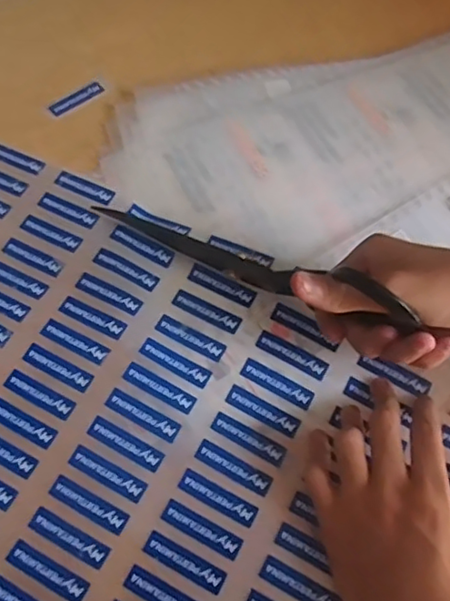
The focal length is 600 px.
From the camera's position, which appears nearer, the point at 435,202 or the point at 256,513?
the point at 256,513

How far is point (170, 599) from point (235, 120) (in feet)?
1.153

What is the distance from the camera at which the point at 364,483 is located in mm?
343

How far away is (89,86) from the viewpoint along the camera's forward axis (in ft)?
1.691

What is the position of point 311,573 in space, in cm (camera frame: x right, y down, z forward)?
(5.0, 15.8, 35.2)

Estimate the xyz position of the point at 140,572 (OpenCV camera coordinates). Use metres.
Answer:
(-0.049, 0.156, 0.343)

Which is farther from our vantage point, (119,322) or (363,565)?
(119,322)

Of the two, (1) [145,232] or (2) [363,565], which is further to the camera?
(1) [145,232]

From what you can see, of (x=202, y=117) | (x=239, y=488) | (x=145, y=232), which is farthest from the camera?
(x=202, y=117)

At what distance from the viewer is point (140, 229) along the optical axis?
0.439 metres

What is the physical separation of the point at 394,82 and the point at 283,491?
353 millimetres

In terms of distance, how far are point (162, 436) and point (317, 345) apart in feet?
0.397

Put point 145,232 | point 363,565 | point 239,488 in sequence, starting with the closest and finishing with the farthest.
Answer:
point 363,565
point 239,488
point 145,232

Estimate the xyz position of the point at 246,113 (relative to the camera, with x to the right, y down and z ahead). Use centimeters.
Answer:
(1.7, -15.2, 49.6)

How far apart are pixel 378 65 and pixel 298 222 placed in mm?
183

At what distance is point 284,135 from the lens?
487 millimetres

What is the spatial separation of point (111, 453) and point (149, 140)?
25.0 cm

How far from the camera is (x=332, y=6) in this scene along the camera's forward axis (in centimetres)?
58.7

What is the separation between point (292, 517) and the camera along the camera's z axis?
36.5 centimetres

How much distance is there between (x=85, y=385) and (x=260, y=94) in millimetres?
281

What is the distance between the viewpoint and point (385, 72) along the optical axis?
0.526 m

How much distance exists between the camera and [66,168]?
466mm

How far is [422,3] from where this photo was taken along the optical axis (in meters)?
0.595
